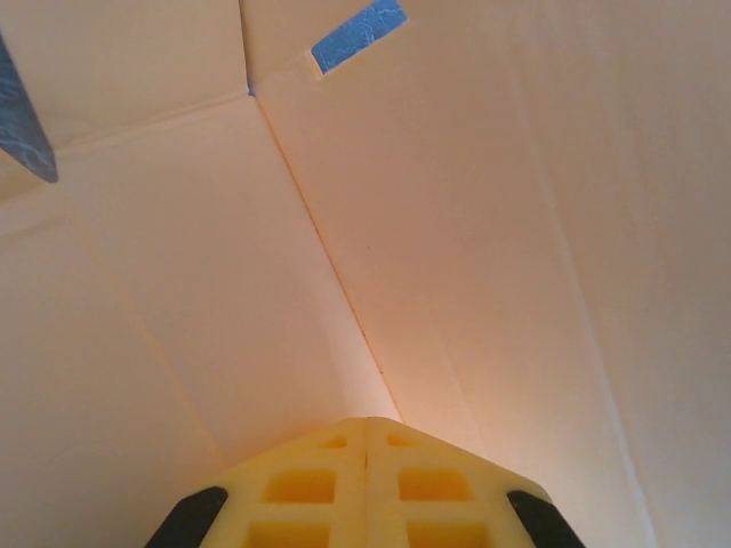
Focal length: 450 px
- the surface at <417, 244> observed depth: 9.4 cm
- d_depth(the surface at <418, 316>, the surface at <362, 485>): 3.4 cm
- the surface at <219, 347> depth from viewpoint: 8.0 cm
